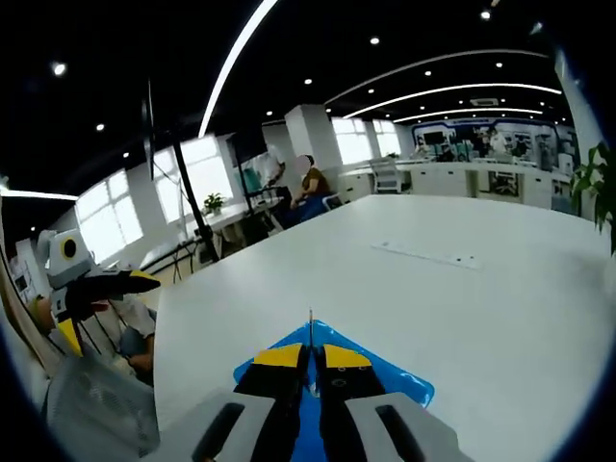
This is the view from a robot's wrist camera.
1. Checking: how far is the spot at pixel (441, 189) from my camera right now? Measure in centimeters.
The spot at pixel (441, 189) sits about 204 cm away.
2. Checking: how far is the spot at pixel (346, 109) from my camera right now? Measure in centimeters.
The spot at pixel (346, 109) sits about 434 cm away.
3. Checking: how far is the spot at pixel (303, 295) from my camera right now? Measure in centimeters.
The spot at pixel (303, 295) sits about 38 cm away.
4. Checking: how far is the spot at pixel (362, 142) from my camera right now? Measure in centimeters.
The spot at pixel (362, 142) sits about 536 cm away.
5. Checking: how far is the spot at pixel (458, 299) from my camera right now? Measure in centimeters.
The spot at pixel (458, 299) sits about 25 cm away.
6. Checking: how far is the spot at pixel (262, 220) from my camera right now? Measure in centimeters.
The spot at pixel (262, 220) sits about 244 cm away.
7. How far into the scene is the spot at pixel (214, 134), counting from the camera? Measure in centimeters.
Depth: 357 cm.
8. So how far is the spot at pixel (303, 295) from the spot at pixel (441, 189)? Measure in centimeters.
approx 244 cm
